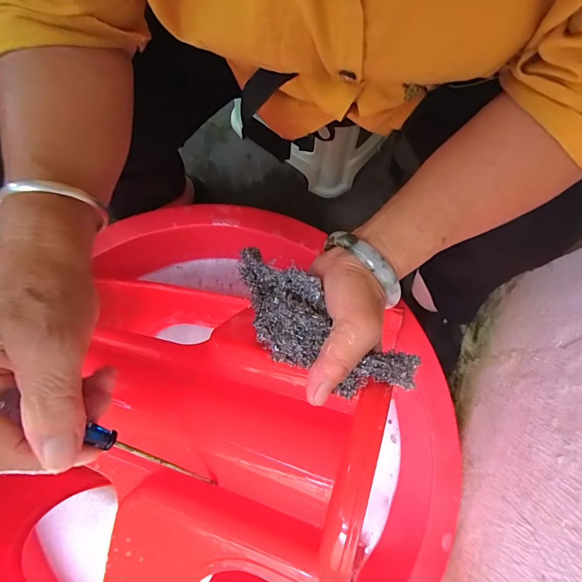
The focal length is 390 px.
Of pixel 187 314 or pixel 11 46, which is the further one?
pixel 187 314

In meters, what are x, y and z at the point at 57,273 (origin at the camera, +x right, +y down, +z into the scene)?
(-0.119, -0.009, 0.201)

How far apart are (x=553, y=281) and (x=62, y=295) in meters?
0.60

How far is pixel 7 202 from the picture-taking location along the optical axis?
0.733 ft

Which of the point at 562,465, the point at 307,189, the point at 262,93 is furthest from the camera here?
the point at 307,189

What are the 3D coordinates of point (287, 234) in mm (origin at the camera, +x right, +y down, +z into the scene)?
(-5, -87, 604)

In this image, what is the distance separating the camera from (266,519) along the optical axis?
0.23m

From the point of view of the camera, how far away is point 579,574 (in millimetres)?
323

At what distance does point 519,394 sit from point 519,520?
158 mm

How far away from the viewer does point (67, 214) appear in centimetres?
22.7

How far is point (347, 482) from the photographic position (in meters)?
0.20

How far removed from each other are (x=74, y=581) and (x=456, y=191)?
70.0 cm

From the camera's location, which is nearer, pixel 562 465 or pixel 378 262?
pixel 378 262

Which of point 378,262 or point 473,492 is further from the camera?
point 473,492

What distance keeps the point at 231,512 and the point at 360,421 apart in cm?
9.4

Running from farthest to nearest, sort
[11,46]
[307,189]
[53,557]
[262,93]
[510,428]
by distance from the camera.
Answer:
[307,189]
[53,557]
[510,428]
[262,93]
[11,46]

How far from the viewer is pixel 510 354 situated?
57.8 centimetres

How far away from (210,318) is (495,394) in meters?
0.43

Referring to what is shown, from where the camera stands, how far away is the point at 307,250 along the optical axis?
0.60 m

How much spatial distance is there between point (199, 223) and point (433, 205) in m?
0.42

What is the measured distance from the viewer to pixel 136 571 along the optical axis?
0.23 m

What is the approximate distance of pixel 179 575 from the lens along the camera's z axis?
0.726 ft

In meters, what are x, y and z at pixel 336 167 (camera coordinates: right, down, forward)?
(0.085, -0.233, 0.741)
